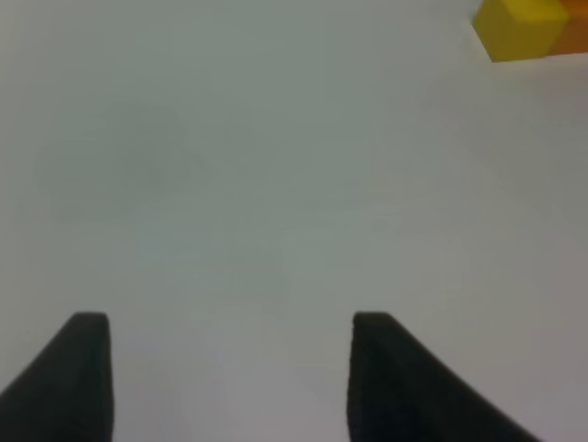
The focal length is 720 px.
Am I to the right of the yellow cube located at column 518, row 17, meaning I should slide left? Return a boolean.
False
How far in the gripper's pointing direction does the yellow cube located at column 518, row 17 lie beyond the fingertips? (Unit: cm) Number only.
37.1
